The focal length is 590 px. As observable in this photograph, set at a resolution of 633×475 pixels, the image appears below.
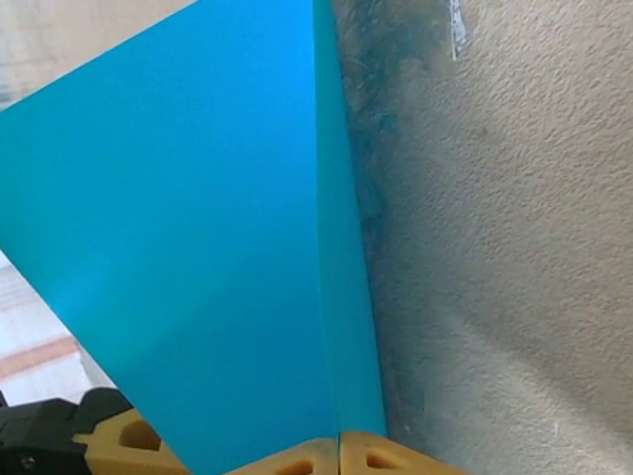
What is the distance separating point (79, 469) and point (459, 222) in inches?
4.15

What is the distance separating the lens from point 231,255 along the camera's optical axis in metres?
0.087

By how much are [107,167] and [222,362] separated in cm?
3.4

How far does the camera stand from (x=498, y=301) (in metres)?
0.099

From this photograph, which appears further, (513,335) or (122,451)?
(122,451)

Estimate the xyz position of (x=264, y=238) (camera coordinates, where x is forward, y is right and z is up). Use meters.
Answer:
(0.086, -0.008, 0.000)

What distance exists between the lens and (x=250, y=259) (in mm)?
87

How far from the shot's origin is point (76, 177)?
0.088 m

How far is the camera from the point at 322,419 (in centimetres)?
8.9

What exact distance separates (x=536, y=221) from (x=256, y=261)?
4.2 centimetres

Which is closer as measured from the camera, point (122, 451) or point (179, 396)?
point (179, 396)

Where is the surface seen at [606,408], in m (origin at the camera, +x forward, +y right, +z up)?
(0.086, 0.044, -0.026)

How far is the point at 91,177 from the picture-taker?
87 mm

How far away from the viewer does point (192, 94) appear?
8.3cm

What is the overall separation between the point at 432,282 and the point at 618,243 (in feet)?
0.133

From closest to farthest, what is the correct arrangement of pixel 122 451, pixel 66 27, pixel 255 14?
pixel 255 14
pixel 122 451
pixel 66 27

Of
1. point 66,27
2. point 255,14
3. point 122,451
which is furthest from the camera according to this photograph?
point 66,27

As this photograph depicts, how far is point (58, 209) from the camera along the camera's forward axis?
0.291 feet

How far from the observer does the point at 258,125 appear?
8.4cm

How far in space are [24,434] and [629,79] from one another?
5.69 inches

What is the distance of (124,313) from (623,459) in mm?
80

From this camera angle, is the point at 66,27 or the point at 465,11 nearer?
the point at 465,11

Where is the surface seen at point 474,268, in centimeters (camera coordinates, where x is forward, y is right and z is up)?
(10.2, 2.8, -0.5)
